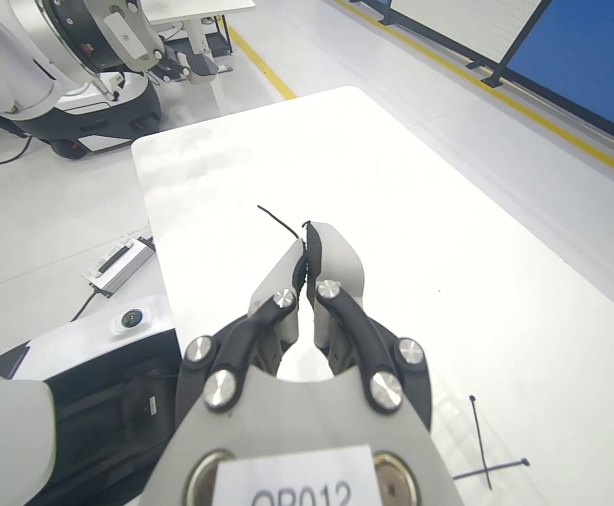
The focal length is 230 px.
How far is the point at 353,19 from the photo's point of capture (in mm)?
2234

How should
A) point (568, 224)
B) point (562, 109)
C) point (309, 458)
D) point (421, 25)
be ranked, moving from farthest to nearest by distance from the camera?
point (421, 25) → point (562, 109) → point (568, 224) → point (309, 458)

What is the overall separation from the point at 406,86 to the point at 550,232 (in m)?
1.423

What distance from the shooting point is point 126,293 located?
0.973 metres

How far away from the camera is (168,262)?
33.1 cm

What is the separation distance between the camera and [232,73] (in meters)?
1.731

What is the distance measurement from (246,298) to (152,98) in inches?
68.98

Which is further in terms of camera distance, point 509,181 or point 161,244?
point 509,181

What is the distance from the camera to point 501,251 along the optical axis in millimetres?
365

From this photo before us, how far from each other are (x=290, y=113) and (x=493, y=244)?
1.657ft

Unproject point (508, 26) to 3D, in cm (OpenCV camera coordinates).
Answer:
(143.1, -157.1, 154.7)

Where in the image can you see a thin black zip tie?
[277, 221]

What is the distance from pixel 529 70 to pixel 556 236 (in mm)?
1337

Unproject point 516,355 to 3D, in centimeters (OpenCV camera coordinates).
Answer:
(27.7, 15.1, 29.1)

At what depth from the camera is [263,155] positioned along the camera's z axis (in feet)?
1.491

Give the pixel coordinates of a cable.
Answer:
(84, 306)

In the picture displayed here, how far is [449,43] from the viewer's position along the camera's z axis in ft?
6.205

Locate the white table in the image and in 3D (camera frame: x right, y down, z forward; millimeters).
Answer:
[384, 190], at (144, -101, 420)

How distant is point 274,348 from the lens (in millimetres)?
81

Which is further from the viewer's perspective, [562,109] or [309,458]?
[562,109]
